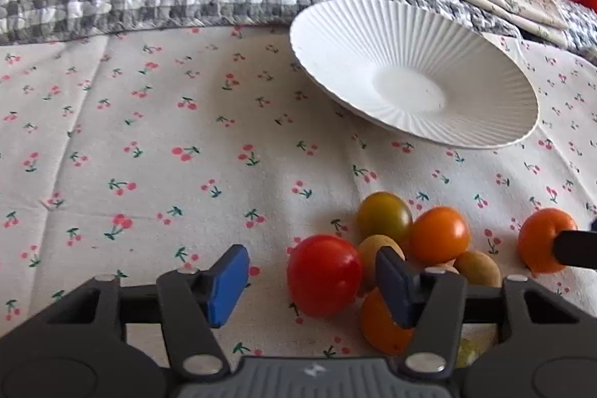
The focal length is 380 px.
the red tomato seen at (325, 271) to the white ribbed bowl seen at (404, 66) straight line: 241 mm
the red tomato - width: 33 mm
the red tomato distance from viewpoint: 158 mm
